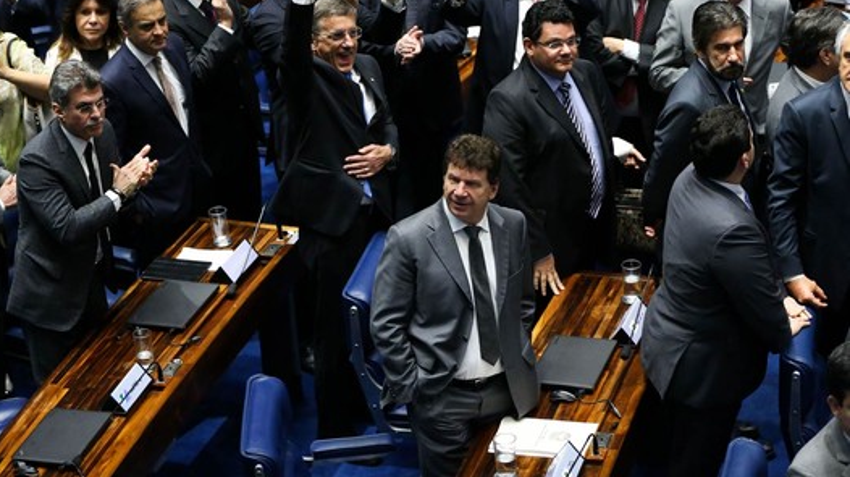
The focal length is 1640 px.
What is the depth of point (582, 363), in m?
5.129
